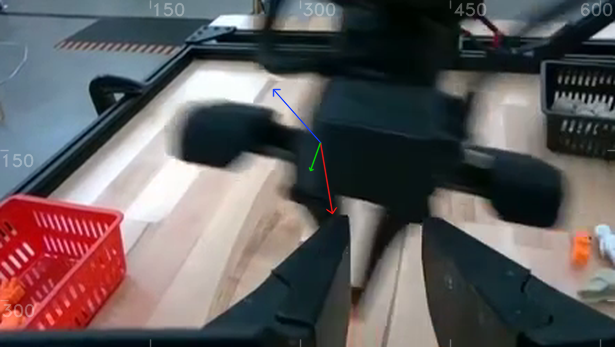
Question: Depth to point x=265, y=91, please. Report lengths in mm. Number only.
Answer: 593

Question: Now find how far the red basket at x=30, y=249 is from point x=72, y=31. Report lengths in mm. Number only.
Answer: 3412

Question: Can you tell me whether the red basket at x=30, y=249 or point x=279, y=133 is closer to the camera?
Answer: point x=279, y=133

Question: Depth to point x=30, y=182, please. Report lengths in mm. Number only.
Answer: 470

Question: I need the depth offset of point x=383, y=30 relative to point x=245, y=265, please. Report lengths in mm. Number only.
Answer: -194

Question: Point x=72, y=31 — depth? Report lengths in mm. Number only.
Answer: 3304

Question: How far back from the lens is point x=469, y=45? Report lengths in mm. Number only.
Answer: 604

